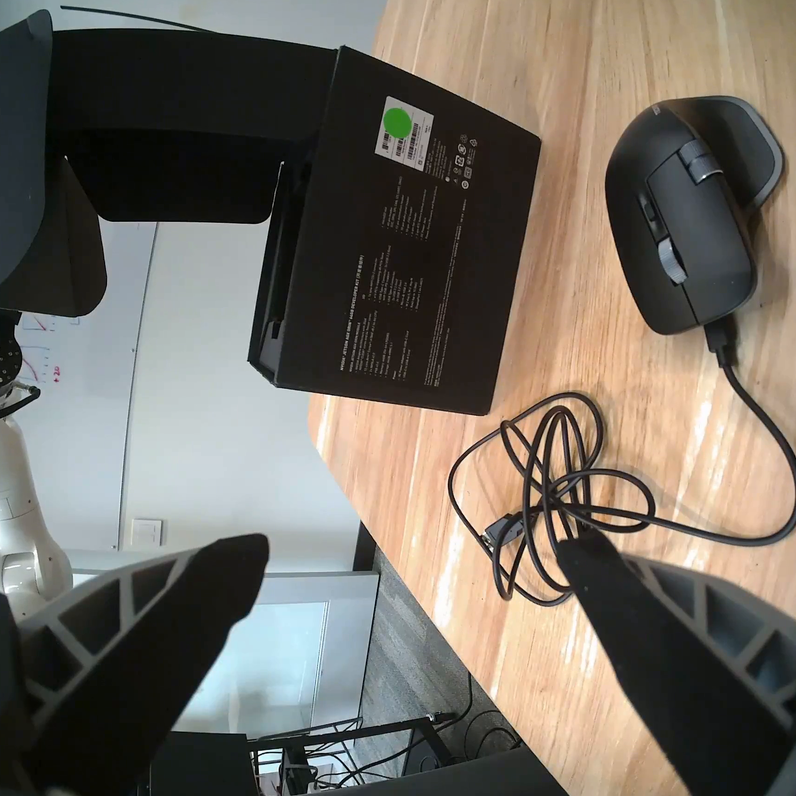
### A hand reaching in from which edge of the photo is less likely to knock the black mouse, right or left?
left

### If one arm comes in from the left edge of the photo and another from the right, which arm is farther from the black mouse, right or left?
left

